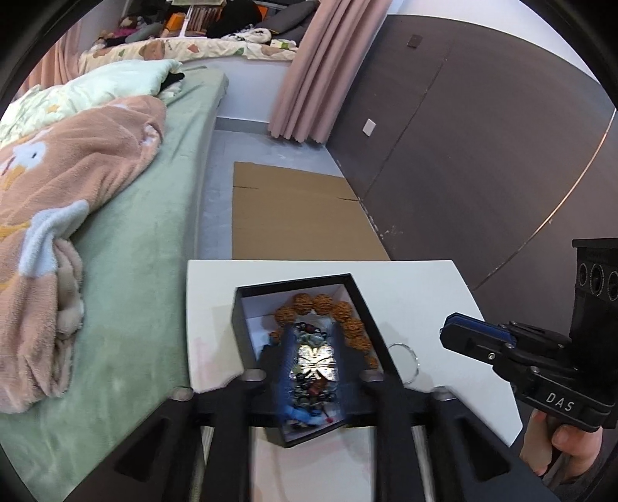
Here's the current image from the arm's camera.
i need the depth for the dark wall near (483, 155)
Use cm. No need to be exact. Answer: Roughly 58cm.
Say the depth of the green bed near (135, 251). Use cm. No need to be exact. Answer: I'd estimate 21cm.
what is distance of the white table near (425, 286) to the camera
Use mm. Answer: The camera is 332mm from the white table near (425, 286).
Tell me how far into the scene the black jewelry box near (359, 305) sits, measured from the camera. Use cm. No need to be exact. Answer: 20cm, roughly.
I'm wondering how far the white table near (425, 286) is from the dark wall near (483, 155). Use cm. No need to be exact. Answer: roughly 63cm
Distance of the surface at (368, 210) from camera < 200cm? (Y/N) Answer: Y
